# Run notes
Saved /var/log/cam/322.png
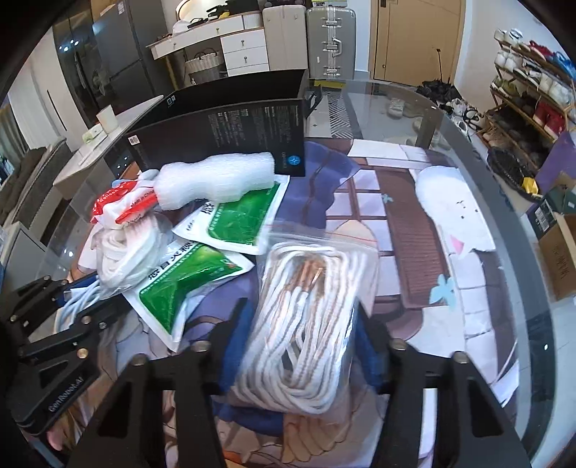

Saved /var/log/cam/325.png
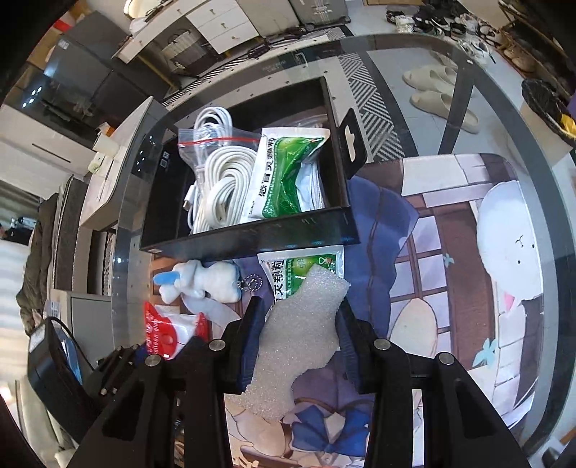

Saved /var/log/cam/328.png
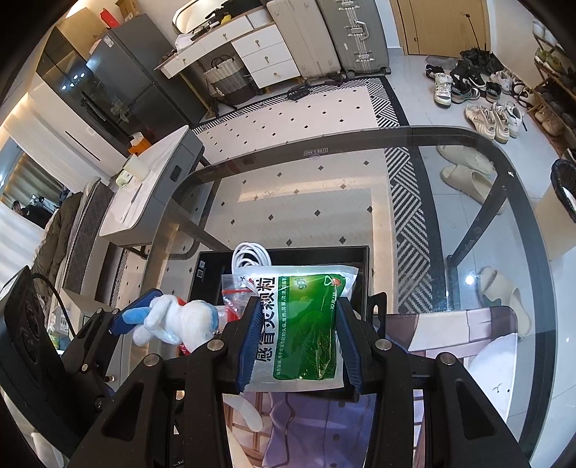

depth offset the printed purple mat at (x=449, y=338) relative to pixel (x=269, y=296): 2.0 inches.
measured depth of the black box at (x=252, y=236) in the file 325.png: 5.5 inches.
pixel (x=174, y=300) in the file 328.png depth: 5.6 inches.
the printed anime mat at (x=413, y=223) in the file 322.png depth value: 6.2 inches.
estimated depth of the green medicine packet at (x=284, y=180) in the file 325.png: 5.5 inches.
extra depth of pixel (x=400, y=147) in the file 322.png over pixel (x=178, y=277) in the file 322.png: 3.6 inches.
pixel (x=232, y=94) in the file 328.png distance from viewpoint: 57.4 inches.
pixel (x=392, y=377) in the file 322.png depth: 2.5 inches.
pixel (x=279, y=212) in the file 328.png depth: 31.7 inches.
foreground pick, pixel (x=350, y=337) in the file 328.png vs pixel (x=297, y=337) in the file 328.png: Pixel (x=350, y=337) in the file 328.png.
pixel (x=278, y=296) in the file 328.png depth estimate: 4.7 inches.
